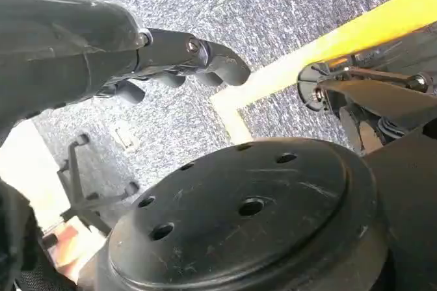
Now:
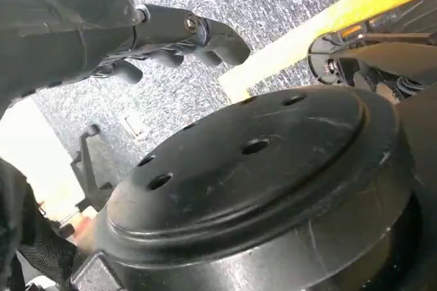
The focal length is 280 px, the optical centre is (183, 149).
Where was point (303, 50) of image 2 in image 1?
[292, 77]
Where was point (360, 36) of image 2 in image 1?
[346, 68]
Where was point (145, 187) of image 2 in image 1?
[147, 235]
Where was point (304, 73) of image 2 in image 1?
[292, 98]
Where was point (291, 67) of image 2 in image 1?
[281, 92]
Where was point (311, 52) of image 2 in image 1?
[300, 80]
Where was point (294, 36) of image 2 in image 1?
[284, 63]
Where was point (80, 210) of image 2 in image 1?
[65, 220]
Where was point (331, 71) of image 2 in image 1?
[318, 99]
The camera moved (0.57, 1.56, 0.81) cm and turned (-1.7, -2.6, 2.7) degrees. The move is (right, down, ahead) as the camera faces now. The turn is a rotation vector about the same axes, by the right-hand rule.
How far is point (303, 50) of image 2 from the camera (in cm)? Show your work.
In image 1: (292, 77)
Lens distortion: small
Without the rotation = (292, 77) rotated by (1.7, 2.6, -2.7) degrees = (304, 61)
Parallax in y = 61 - 50 = 11 px
Pixels from centre = 61 - 149 = -88 px
Depth = (focal length · move down - pixels from centre · move ahead) / parallax = (280 · 1.56 - (-88) · 0.81) / 11 = (436.8 - (-71.28)) / 11 = 508.08 / 11 = 46.2 cm
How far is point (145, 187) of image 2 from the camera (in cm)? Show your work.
In image 1: (147, 235)
Lens distortion: small
Without the rotation = (147, 235) rotated by (1.7, 2.6, -2.7) degrees = (164, 227)
Parallax in y = 227 - 187 = 40 px
Pixels from centre = 227 - 149 = 78 px
Depth = (focal length · move down - pixels from centre · move ahead) / parallax = (280 · 1.56 - 78 · 0.81) / 40 = (436.8 - 63.18) / 40 = 373.62 / 40 = 9.3 cm
